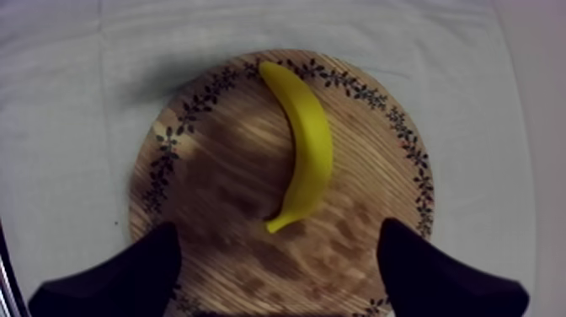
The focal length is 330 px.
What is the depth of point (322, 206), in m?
0.309
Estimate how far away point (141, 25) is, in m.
0.268
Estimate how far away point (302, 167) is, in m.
0.282
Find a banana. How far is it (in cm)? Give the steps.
Position in the image: (307, 143)
Edge pixels: (294, 73), (300, 219)
Span in pixels = √((300 - 294)² + (219 - 73)²) = 146 px
True span ≈ 12.8 cm
Distance from the camera = focal length · true span / span in pixels = 330 · 12.8 / 146 = 28.9 cm
